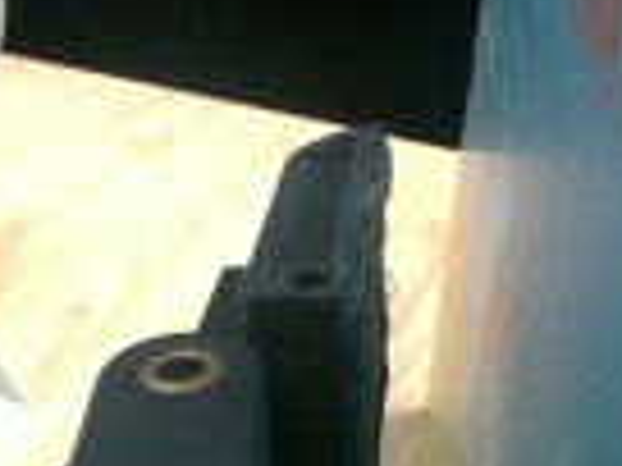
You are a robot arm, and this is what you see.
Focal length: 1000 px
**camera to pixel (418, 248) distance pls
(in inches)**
17.2 in

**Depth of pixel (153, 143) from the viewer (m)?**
0.523 m

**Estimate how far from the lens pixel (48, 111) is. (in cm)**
55.4 cm

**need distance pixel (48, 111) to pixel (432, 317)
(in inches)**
10.7 in

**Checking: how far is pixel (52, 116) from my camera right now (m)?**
0.550 m

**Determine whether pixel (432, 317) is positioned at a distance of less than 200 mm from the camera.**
nope

